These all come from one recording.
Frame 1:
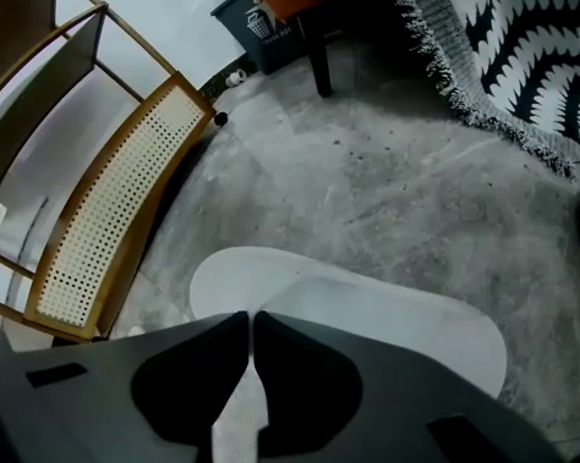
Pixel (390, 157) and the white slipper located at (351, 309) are 6.0 inches apart.
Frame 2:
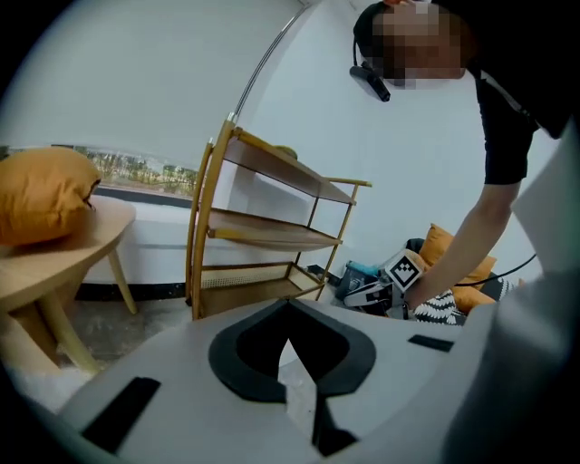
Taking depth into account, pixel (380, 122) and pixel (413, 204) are 34.3 inches apart.
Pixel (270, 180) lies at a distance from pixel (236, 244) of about 14.5 inches.
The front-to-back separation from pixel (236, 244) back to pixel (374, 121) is 14.0 inches.
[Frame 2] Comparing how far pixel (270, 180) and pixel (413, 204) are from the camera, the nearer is pixel (270, 180).
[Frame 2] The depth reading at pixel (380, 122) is 38.6 inches.
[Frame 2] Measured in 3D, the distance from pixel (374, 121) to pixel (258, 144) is 59.4 inches.
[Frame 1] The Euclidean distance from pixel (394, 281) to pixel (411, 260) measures 0.8 inches.
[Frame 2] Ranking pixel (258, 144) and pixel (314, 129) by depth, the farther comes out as pixel (314, 129).
